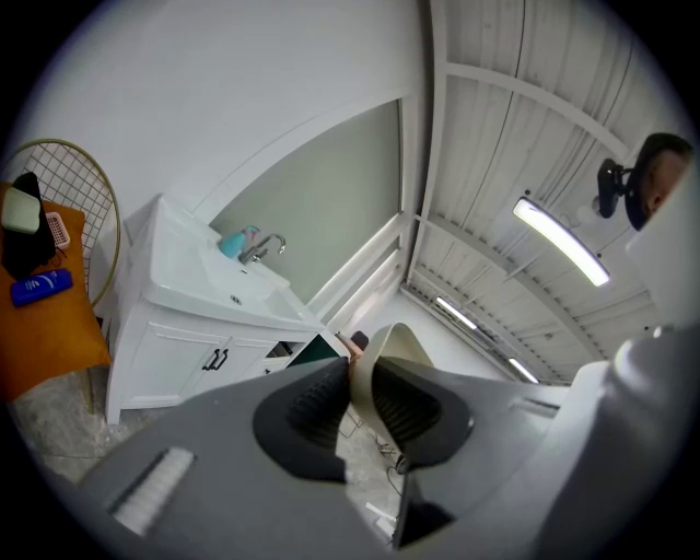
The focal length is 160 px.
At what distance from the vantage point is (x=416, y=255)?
326.9 centimetres

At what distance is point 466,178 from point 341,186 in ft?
4.776

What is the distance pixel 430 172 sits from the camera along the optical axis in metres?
1.572

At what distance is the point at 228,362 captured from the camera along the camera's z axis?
0.526 meters

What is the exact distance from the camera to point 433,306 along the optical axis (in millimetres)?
4521

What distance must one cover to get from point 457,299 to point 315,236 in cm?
339.5

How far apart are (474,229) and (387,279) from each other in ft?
7.442

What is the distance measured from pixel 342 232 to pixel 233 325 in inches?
55.57

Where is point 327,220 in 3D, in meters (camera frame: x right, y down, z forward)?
(-0.216, -0.511, 1.413)

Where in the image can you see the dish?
(393,341)

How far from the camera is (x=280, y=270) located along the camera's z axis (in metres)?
1.358

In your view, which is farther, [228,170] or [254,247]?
[254,247]

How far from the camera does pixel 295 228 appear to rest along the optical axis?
120.8 cm

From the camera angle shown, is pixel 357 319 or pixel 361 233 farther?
pixel 357 319

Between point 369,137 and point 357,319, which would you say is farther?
point 357,319

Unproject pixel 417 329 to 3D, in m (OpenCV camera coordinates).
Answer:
(1.958, 1.563, 4.629)

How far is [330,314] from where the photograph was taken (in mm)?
2703

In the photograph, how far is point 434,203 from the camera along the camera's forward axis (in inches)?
84.75
